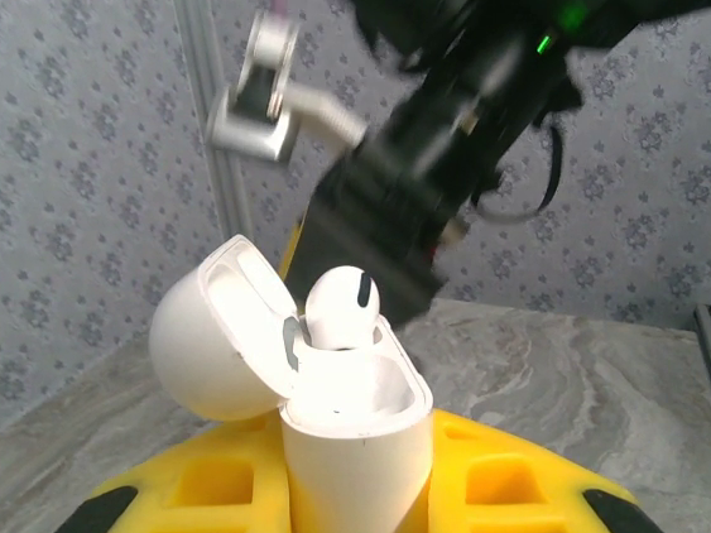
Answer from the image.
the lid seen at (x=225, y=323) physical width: 20 millimetres
